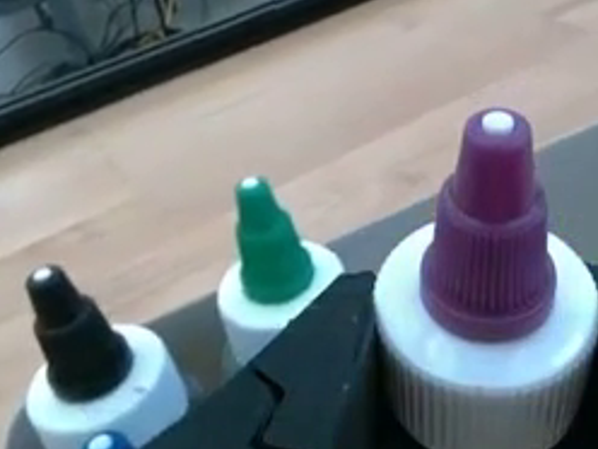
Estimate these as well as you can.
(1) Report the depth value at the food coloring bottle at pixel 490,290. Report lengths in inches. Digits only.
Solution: 3.3
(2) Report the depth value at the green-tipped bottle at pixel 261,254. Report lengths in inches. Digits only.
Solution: 6.0
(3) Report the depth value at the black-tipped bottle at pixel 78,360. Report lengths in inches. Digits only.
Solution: 5.9
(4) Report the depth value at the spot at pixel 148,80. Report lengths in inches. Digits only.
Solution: 19.9
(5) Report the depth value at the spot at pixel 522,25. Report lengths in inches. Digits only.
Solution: 18.1
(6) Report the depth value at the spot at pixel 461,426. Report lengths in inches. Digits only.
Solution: 3.5
